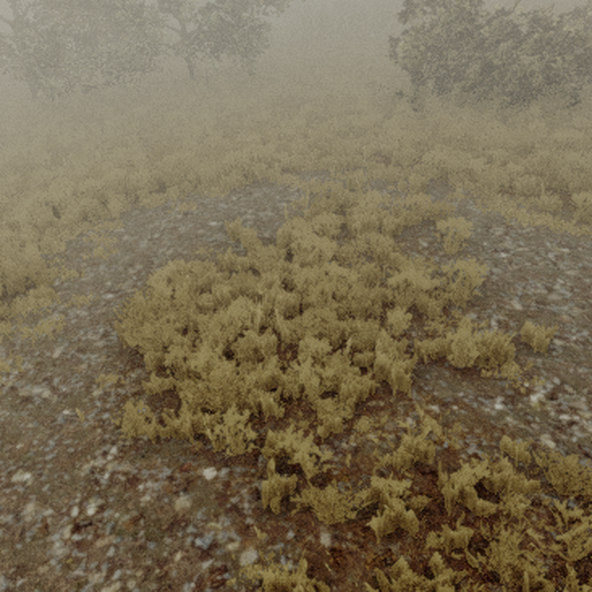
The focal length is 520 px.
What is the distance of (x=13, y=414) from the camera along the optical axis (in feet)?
21.2

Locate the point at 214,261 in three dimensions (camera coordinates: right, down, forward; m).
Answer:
(-1.63, -0.66, 10.03)

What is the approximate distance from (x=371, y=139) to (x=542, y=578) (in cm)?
1325

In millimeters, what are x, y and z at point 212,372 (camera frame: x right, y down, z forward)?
(-1007, 919, 6028)

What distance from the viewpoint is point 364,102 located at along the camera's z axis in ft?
61.0

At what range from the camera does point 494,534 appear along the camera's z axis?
4954mm

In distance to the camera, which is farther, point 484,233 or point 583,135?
point 583,135

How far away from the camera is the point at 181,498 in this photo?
5.31 m

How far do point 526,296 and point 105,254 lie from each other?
309 inches

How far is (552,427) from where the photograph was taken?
6.10m

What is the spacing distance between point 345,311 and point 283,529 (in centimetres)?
378

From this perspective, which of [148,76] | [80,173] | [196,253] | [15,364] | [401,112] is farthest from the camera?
[148,76]

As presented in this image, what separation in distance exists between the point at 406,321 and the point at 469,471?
9.20 feet

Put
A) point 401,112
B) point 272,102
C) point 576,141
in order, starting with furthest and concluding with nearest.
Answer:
point 272,102 > point 401,112 > point 576,141

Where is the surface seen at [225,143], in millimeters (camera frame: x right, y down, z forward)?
(-2197, -4592, 15761)

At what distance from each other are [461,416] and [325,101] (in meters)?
15.6

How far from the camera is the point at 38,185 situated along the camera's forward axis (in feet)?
44.8

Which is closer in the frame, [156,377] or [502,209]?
[156,377]

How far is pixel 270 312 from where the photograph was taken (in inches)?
326

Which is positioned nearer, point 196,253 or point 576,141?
point 196,253

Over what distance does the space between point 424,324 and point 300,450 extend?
336 cm

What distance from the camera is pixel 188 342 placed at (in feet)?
24.3

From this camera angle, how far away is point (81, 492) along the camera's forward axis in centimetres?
539
